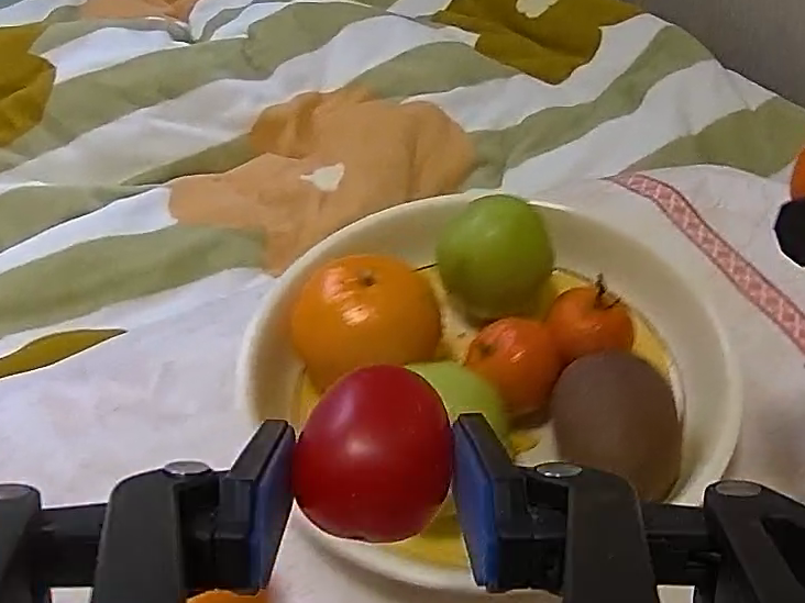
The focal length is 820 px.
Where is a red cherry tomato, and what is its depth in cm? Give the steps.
Pixel: (374, 445)
Edge pixels: (371, 366), (371, 540)
Span in the image = 540 - 366 = 174 px
Physical span ≈ 3.2 cm
Distance from the camera = focal length × physical span / span in the image = 820 × 3.2 / 174 = 15.1 cm
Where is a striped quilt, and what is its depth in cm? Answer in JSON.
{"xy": [87, 163], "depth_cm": 77.8}
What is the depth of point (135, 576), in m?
0.08
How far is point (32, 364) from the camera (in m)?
0.60
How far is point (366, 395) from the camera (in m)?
0.14
